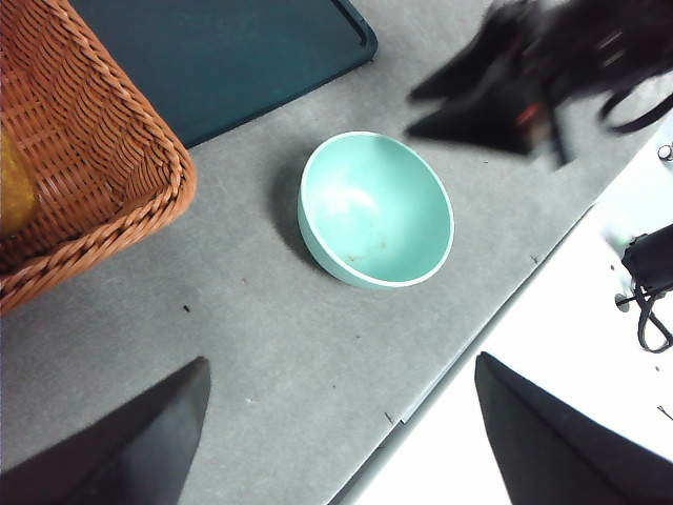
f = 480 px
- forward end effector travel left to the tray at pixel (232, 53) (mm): 323
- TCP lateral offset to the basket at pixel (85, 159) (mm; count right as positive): -168
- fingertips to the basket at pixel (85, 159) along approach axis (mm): 206
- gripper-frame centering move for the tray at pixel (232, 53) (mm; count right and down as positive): [-93, -87]
